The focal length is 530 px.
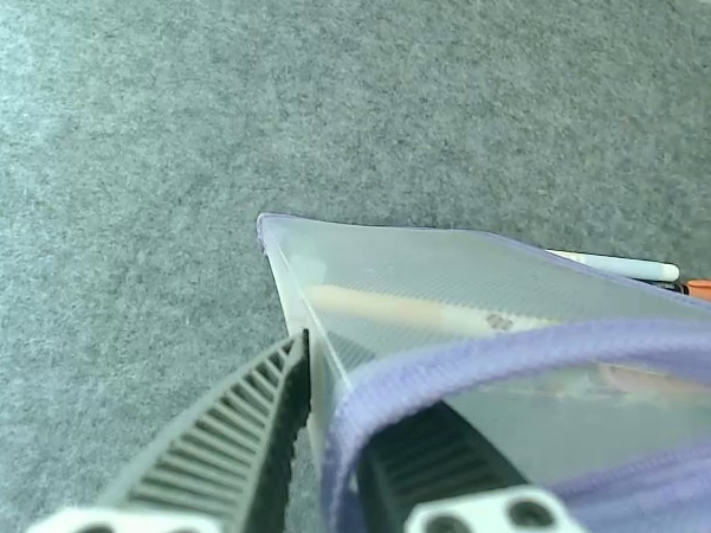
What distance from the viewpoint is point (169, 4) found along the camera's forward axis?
1.012ft

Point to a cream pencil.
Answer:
[414, 314]

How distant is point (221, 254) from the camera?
0.28m

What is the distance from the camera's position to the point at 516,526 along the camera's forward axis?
0.07 metres

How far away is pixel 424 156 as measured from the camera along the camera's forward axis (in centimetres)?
32.3

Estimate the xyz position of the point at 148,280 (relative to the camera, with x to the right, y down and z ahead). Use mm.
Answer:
(-103, 7, 267)

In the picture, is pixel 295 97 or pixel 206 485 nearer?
pixel 206 485

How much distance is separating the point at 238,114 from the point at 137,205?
0.08 metres

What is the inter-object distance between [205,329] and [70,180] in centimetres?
10.2

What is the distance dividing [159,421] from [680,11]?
1.529 ft

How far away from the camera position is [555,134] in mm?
351

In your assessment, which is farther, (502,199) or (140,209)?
(502,199)

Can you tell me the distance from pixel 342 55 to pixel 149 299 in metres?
0.18

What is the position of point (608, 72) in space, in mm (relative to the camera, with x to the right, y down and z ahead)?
(178, -136, 377)

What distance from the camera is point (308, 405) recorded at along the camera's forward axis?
13.1 cm

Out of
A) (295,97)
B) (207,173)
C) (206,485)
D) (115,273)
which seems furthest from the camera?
(295,97)

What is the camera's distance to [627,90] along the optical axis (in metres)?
0.38

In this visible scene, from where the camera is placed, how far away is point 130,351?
257mm
